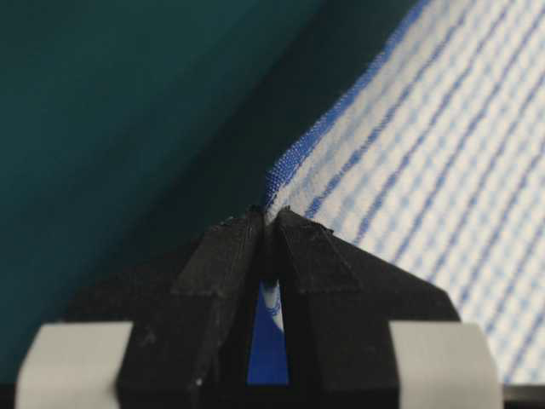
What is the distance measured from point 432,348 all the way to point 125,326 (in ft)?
0.151

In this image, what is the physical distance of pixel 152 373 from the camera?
0.240 ft

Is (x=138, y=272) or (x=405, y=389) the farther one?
(x=138, y=272)

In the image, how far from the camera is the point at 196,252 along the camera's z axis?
0.374 ft

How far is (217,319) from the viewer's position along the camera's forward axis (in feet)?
0.293

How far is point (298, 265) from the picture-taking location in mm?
107

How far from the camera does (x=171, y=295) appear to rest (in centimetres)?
9.3

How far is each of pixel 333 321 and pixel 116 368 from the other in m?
0.035

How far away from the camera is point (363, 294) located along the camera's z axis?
0.093m

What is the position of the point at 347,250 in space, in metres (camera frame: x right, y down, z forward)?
(0.019, 0.011, 0.120)

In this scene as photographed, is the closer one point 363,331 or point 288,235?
point 363,331

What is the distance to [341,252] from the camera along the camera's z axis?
112 millimetres

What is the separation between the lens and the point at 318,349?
8.1cm

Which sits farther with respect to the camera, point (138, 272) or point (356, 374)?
point (138, 272)

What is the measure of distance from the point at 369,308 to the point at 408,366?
1.6cm

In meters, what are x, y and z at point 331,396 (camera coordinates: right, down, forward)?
(0.009, 0.026, 0.073)
